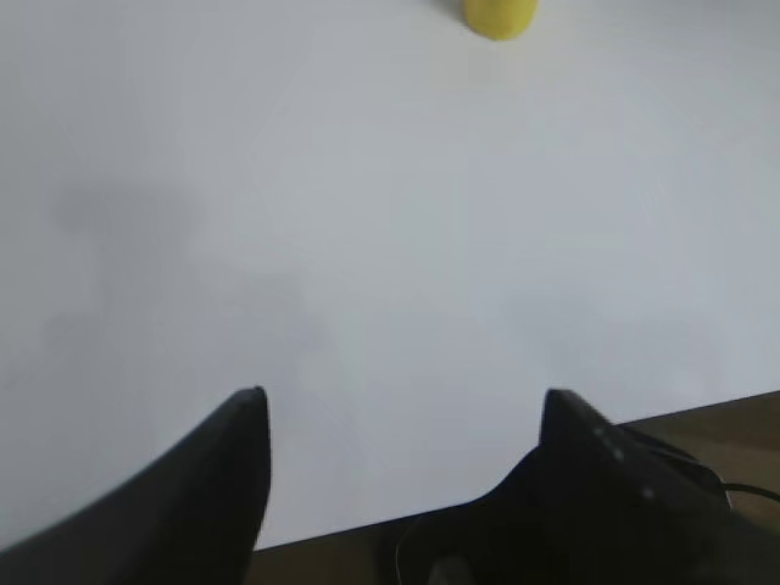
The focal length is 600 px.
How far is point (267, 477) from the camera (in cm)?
11.8
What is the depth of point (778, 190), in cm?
38.5
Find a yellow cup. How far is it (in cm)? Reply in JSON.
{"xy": [496, 18], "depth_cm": 37.4}
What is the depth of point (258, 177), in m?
0.37
